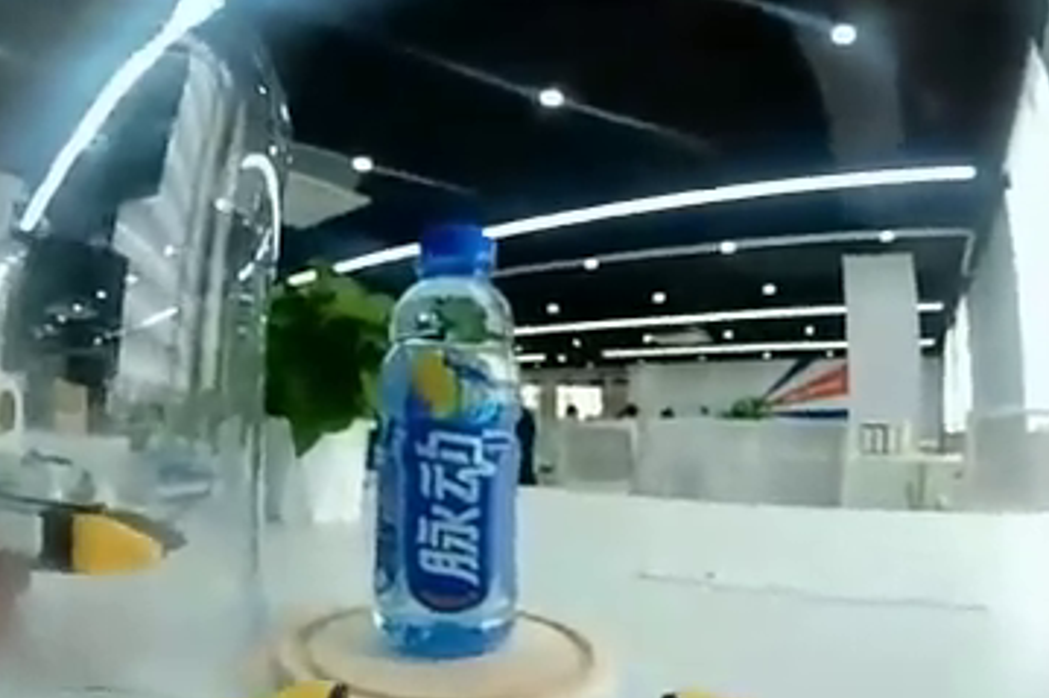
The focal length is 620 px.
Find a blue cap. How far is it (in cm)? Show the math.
Position in the image: (454, 246)
Opposite edges: (422, 251), (495, 251)
Size in the image = 495 − 422 = 73 px
Actual size ≈ 3.6 cm
Distance = focal length × actual size / size in the image = 620 × 3.6 / 73 = 30.6 cm
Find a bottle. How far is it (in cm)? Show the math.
Position in the image: (445, 378)
Opposite edges: (377, 441), (514, 443)
Size in the image = √((514 − 377)² + (443 − 441)²) = 137 px
Actual size ≈ 6.4 cm
Distance = focal length × actual size / size in the image = 620 × 6.4 / 137 = 29.0 cm
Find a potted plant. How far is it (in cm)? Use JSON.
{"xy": [328, 325], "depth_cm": 65.7}
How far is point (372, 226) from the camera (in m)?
4.672
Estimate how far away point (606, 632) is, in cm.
35.7
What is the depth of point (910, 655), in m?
0.271
